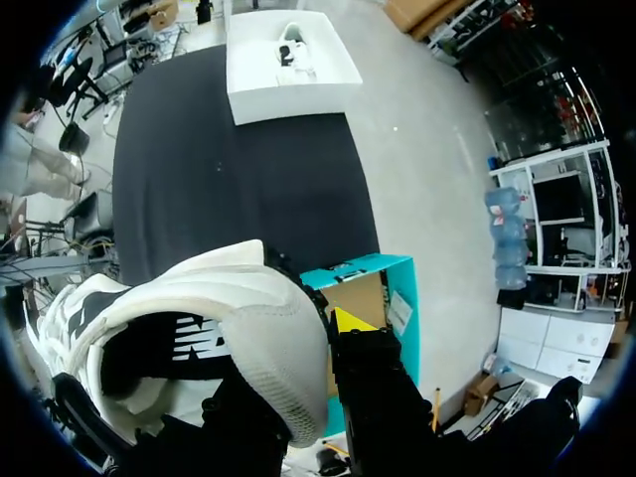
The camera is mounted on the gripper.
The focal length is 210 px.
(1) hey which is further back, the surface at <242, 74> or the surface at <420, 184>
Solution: The surface at <420, 184> is farther.
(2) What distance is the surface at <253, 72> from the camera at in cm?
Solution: The surface at <253, 72> sits about 47.2 centimetres away.
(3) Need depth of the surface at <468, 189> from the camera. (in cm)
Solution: Around 169.6 centimetres.
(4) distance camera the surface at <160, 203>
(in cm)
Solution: I'd estimate 40.9 centimetres.
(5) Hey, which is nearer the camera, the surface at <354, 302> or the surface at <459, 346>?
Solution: Going with the surface at <354, 302>.
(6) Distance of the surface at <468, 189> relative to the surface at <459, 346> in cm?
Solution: Somewhere around 164.2 centimetres.
